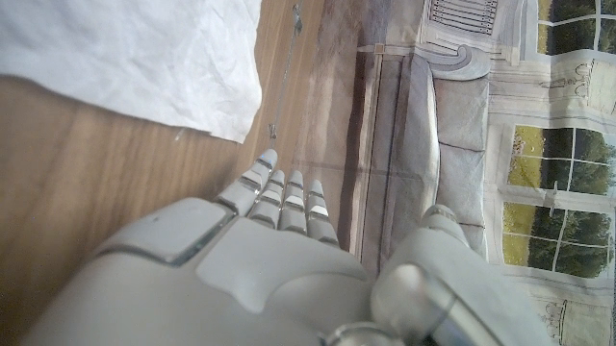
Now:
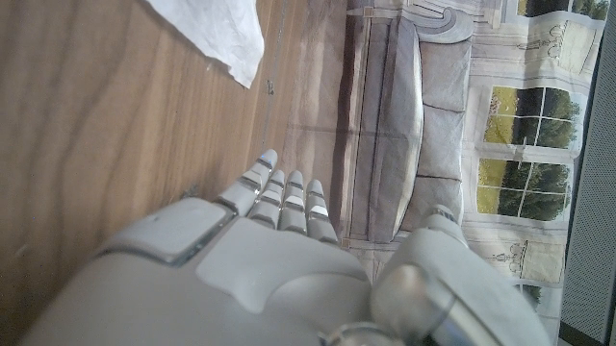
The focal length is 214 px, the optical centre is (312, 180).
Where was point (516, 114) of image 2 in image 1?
[543, 156]
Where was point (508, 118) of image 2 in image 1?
[535, 160]
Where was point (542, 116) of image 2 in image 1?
[574, 159]
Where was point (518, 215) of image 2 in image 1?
[553, 269]
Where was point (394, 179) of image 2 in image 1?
[408, 222]
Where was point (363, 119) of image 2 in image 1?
[374, 157]
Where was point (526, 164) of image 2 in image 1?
[558, 212]
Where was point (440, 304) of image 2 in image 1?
on the gripper
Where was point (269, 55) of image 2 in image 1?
[272, 98]
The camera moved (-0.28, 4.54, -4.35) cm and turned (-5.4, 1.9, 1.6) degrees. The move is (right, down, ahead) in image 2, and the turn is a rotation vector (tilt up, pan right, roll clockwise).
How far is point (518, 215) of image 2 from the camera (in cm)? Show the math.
In image 1: (553, 269)
Lens distortion: small, but non-square pixels can throw off triangulation
Depth ≈ 63.1 cm
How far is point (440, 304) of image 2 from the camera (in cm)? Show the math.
In image 1: it moves with the camera, so can't triangulate
Depth ≈ 4.4 cm
